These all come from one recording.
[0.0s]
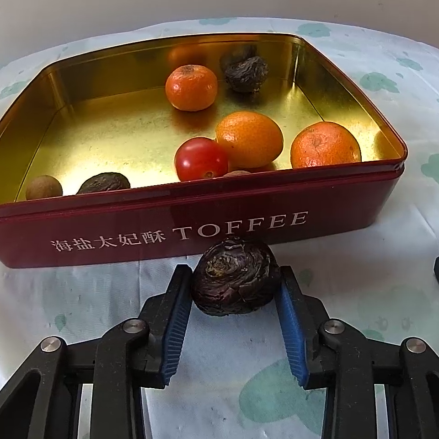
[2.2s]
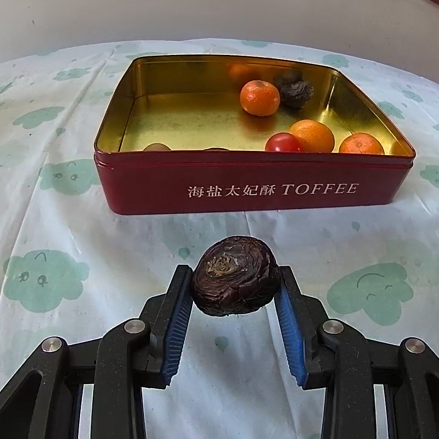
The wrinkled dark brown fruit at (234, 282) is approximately 0.035 metres in width.
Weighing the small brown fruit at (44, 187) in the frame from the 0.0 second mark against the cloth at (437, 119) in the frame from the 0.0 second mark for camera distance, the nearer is the small brown fruit.
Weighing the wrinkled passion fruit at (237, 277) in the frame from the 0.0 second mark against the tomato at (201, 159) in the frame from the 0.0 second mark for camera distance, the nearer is the wrinkled passion fruit.
